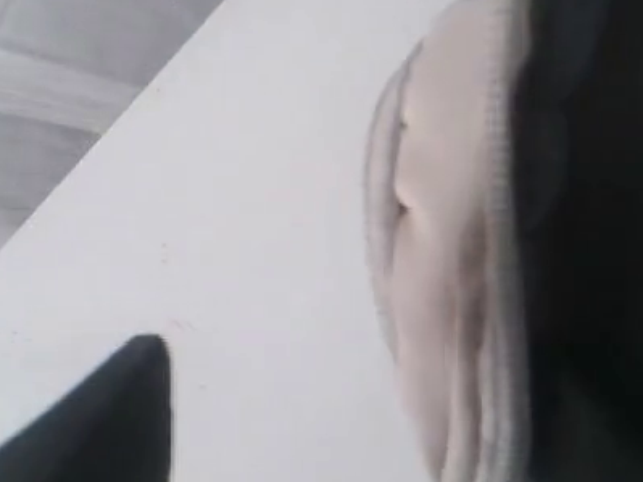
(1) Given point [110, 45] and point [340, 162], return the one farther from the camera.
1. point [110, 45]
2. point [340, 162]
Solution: 1. point [110, 45]
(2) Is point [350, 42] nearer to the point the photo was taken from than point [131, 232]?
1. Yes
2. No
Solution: 1. Yes
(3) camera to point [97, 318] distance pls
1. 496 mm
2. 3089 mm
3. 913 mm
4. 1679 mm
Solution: 1. 496 mm
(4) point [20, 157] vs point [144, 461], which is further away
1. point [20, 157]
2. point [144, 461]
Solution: 1. point [20, 157]
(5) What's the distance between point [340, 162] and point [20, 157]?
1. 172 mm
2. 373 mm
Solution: 2. 373 mm
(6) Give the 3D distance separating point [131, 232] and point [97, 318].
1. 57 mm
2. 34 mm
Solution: 1. 57 mm
